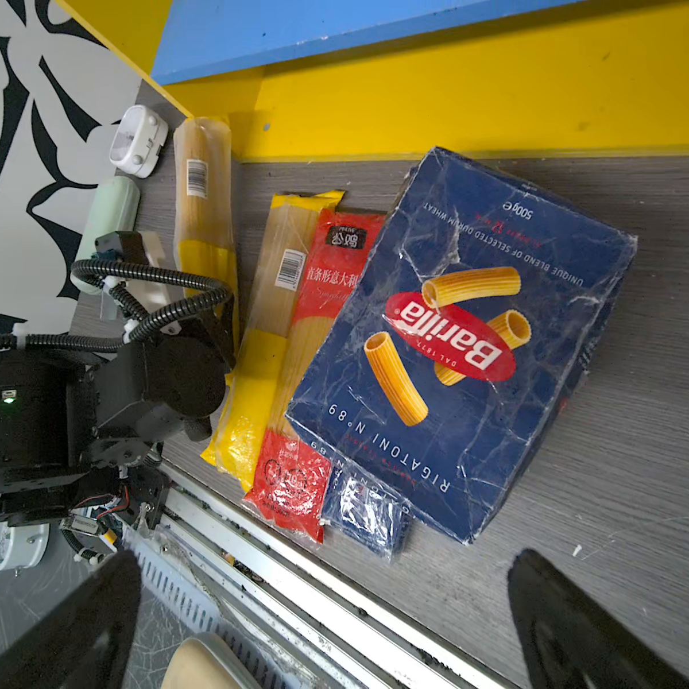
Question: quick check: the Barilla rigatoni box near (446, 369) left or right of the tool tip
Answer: right

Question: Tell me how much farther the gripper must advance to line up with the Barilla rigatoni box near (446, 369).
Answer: approximately 14.9cm

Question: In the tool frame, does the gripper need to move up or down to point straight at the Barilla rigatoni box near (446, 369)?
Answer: down

